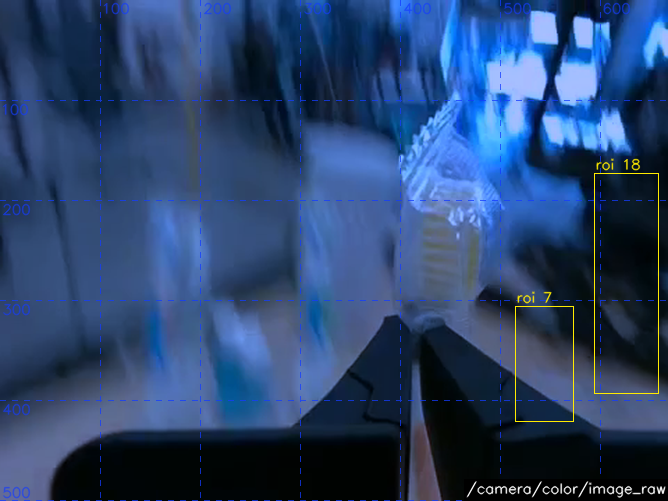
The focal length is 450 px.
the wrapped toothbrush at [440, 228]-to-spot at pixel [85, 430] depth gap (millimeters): 259
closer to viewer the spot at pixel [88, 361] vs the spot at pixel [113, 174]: spot at pixel [88, 361]
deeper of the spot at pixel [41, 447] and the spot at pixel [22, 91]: spot at pixel [22, 91]
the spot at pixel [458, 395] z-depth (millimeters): 68
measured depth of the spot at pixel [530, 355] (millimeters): 546
